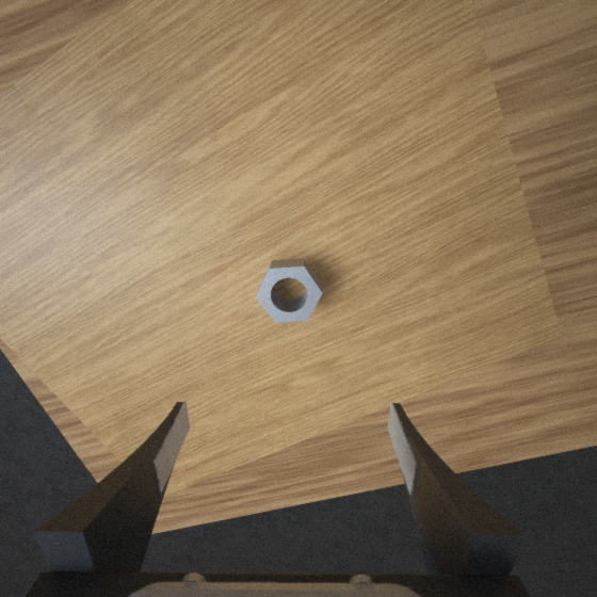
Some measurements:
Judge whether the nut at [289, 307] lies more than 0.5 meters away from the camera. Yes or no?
No.

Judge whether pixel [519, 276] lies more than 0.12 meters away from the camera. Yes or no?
Yes.

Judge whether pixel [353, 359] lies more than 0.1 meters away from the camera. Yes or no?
Yes.

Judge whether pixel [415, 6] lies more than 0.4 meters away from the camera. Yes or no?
No.

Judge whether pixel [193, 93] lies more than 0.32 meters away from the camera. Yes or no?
No.

